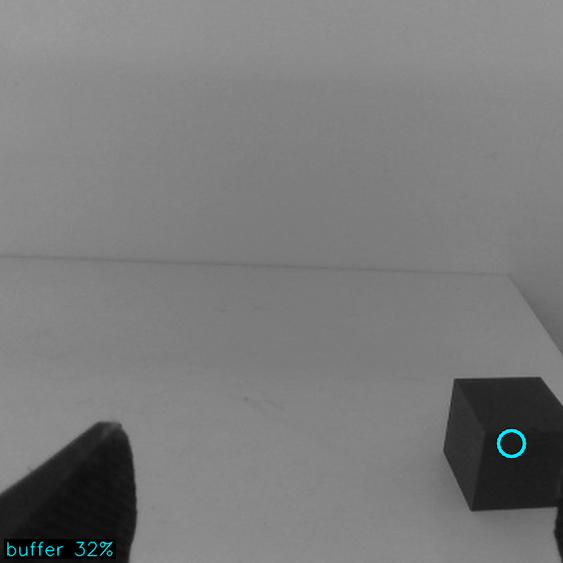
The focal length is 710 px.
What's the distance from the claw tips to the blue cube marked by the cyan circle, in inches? 10 inches
